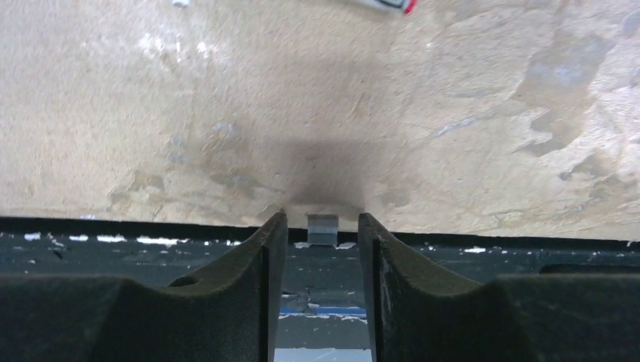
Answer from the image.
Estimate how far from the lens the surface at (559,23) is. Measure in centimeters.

~9.8 cm

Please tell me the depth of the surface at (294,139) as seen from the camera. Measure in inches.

~4.9 in

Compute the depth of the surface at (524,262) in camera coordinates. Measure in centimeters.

~17.7 cm

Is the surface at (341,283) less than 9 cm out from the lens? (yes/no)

no

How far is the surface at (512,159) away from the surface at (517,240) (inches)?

~2.3 in

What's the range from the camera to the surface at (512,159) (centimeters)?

~13.3 cm

